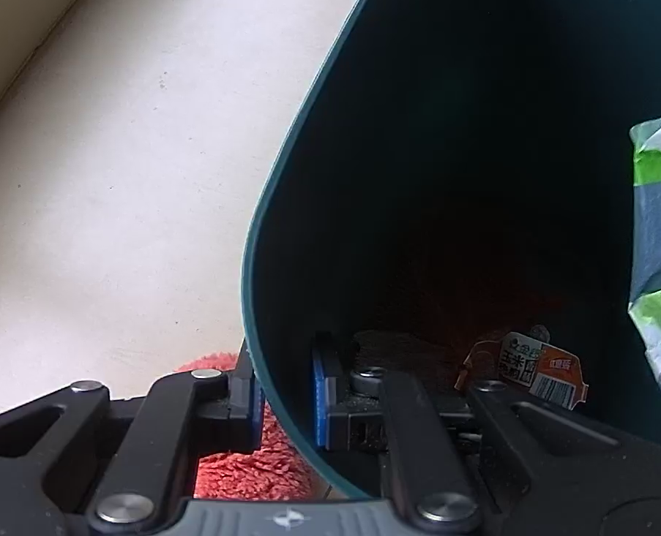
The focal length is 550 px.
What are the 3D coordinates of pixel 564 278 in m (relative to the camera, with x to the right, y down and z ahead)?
(0.170, 0.011, 0.376)

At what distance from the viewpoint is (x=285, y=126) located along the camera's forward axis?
0.448 meters

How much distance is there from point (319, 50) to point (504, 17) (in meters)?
0.288

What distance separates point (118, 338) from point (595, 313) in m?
0.355

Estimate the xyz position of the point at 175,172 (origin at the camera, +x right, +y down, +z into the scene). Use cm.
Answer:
(-12.7, -7.8, 43.7)

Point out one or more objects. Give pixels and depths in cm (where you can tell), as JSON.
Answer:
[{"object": "fuzzy red rug", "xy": [247, 461]}, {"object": "small orange snack packet", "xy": [534, 368], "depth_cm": 33.6}, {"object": "green bin", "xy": [329, 139]}, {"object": "floor", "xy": [117, 139], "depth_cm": 44.8}]

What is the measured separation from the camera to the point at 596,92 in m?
0.241

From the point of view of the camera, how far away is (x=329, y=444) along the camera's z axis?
0.103 metres

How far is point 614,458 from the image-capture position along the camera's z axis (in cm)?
6.9

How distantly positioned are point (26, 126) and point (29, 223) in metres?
0.106

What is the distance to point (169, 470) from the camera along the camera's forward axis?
6.8cm

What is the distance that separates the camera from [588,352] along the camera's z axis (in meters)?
0.366

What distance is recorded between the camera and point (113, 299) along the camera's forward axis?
405mm

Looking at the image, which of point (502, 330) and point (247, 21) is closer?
point (502, 330)

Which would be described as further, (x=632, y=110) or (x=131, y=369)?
(x=131, y=369)

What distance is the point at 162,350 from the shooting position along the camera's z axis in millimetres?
393

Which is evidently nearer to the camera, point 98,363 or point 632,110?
point 632,110

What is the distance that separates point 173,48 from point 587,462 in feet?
1.660
